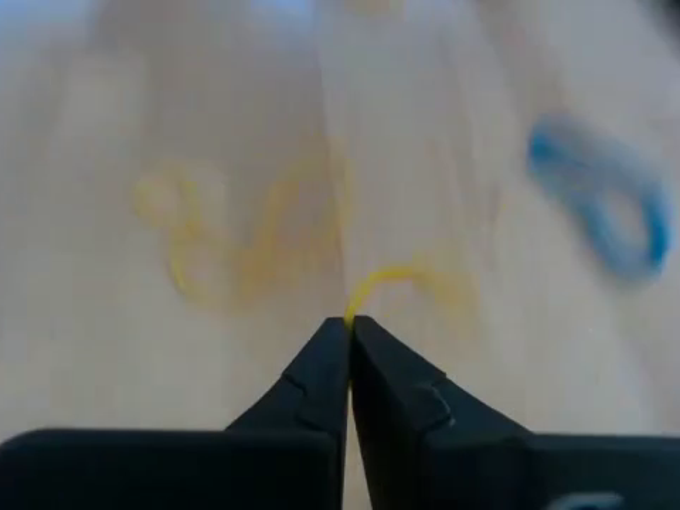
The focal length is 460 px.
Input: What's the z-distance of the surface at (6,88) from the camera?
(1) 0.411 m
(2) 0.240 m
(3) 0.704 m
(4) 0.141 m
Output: 2
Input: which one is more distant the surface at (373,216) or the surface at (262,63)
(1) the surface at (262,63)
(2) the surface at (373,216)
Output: 1
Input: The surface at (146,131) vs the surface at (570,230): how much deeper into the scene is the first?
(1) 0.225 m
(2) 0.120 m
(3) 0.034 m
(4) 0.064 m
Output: 3
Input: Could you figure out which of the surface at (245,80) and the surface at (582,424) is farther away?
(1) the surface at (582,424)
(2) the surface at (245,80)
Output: 2
